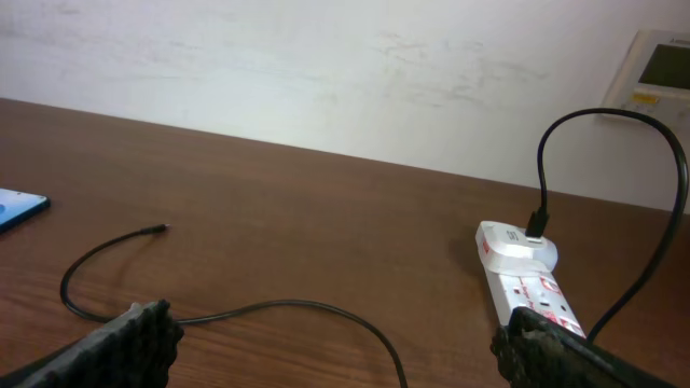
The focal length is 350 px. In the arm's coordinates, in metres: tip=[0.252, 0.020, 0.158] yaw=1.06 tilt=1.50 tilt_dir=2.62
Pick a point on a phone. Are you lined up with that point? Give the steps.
Phone: at (19, 204)
Where the gripper would land if it went straight down: below the picture
Error right in the picture ≈ -0.337 m
Error up in the picture ≈ 0.255 m
Picture right, in the arm's axes = (cos(yaw), sin(yaw)) = (cos(1.06), sin(1.06)) = (0.489, 0.872)
Picture up, in the arm's axes = (-sin(yaw), cos(yaw)) = (-0.872, 0.489)
Move = error right · picture right + error up · picture up = -0.337 · (0.489, 0.872) + 0.255 · (-0.872, 0.489) = (-0.387, -0.169) m
Target = tip + move = (0.252, 0.020) + (-0.387, -0.169) = (-0.135, -0.149) m
Distance to move = √((-0.387)² + (-0.169)²) = 0.422 m
Lined up (within 0.02 m)? 0.422 ≥ 0.02, so no
